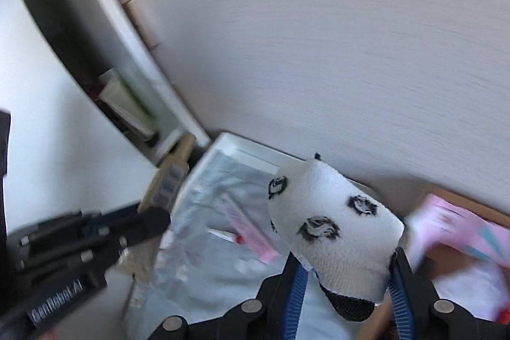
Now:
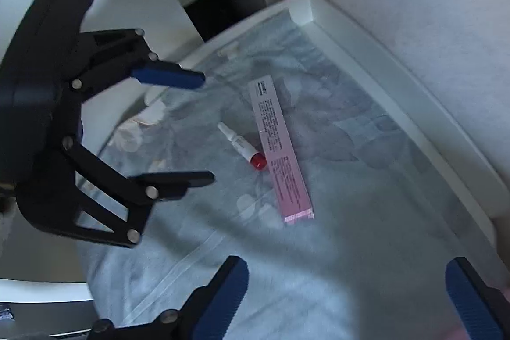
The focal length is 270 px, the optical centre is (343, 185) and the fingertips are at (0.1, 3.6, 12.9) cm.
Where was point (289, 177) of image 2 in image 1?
[258, 240]
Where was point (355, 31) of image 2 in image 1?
[261, 144]
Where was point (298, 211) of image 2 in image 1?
[270, 255]
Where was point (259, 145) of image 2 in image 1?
[235, 231]
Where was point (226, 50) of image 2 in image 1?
[194, 187]
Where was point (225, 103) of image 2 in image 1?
[207, 218]
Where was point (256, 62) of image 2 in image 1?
[214, 188]
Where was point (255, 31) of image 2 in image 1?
[206, 169]
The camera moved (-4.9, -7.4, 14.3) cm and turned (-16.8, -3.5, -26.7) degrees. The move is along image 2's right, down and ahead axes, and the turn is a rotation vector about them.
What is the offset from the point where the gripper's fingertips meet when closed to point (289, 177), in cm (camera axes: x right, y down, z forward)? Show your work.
Same point in image 1: (258, 240)
Lens distortion: small
Corrected for the turn = (258, 240) rotated by (16.8, 3.5, 26.7) degrees = (278, 123)
Parallax in y = 123 - 177 = -54 px
Pixels from centre = 123 - 185 = -62 px
Depth = (focal length * move down - pixels from centre * move ahead) / parallax = (270 * (-7.4) - (-62) * 14.3) / (-54) = (-1998 - (-886.6)) / (-54) = -1111.4 / (-54) = 20.6 cm
Right of the camera = (x - centre x) * depth / focal length = (289 - 343) * 20.6 / 270 = -4.1 cm
Down from the camera = (y - centre y) * depth / focal length = (177 - 185) * 20.6 / 270 = -0.6 cm
Offset = (right, down, depth) - fingertips = (-4.1, -0.6, 20.6) - (0.1, 3.6, 12.9) = (-4.2, -4.2, 7.7) cm
Would the fingertips close on that exact spot? no
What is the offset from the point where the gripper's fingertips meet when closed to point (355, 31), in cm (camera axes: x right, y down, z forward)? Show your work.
Same point in image 1: (261, 144)
Lens distortion: too large to triangulate
Depth ≈ 23.3 cm
Right of the camera ≈ 1.2 cm
Down from the camera ≈ -15.1 cm
Offset = (right, down, depth) - fingertips = (1.2, -15.1, 23.3) - (0.1, 3.6, 12.9) = (1.1, -18.7, 10.4) cm
Would the fingertips close on that exact spot? no
